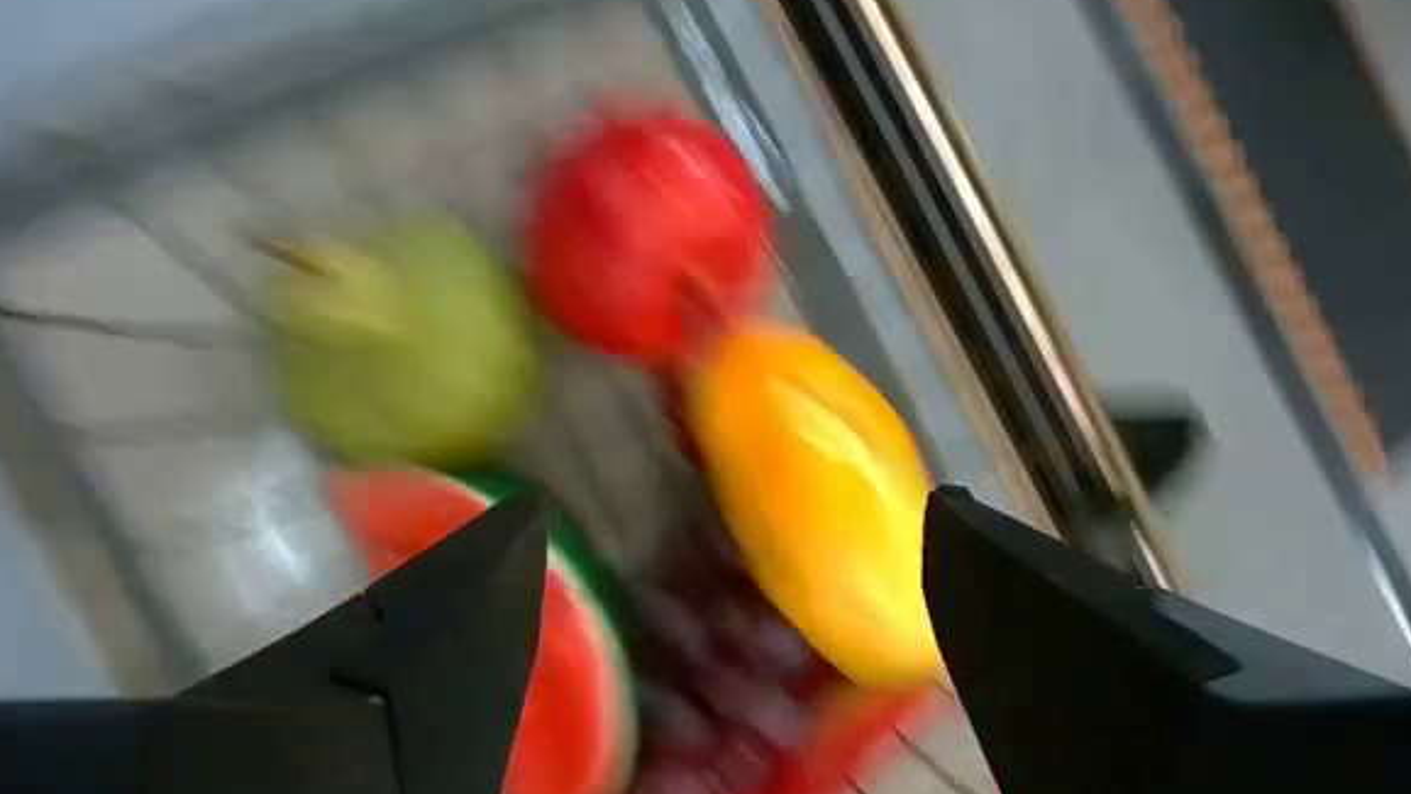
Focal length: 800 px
What would the coordinates of the green pear be in the camera's reference frame (x forward, y right, z up), in centimetres? (22.9, -7.8, 1.0)
